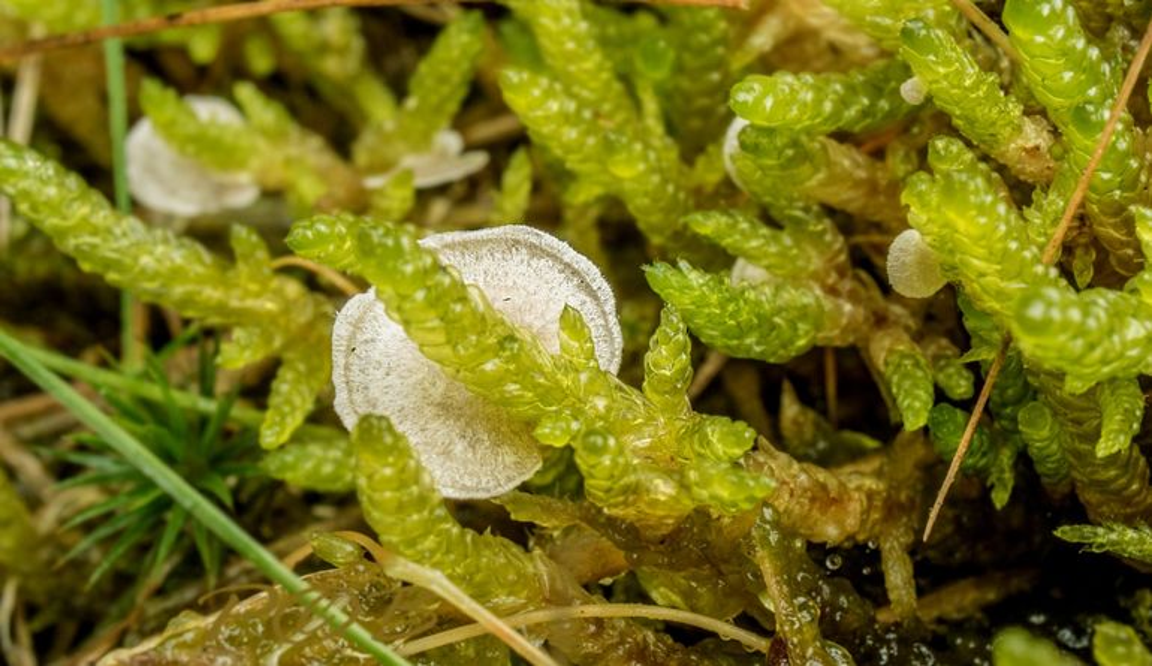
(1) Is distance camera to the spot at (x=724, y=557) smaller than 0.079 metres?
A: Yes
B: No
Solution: A
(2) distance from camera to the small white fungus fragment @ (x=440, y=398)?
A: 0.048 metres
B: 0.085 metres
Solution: A
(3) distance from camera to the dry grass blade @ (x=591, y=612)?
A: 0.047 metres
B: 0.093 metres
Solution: A
